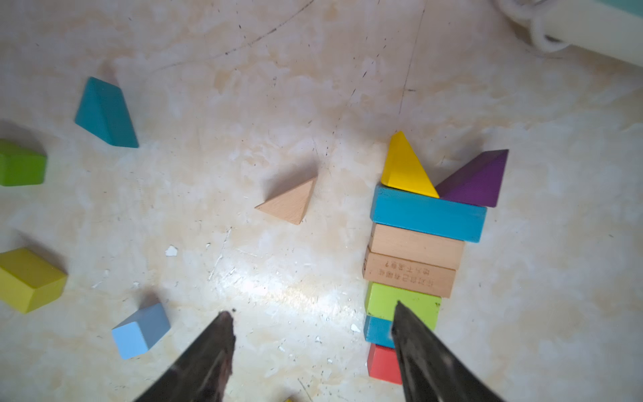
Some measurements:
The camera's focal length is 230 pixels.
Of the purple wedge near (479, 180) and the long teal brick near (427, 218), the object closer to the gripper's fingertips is the long teal brick.
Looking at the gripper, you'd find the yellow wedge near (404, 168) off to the right in this shot.
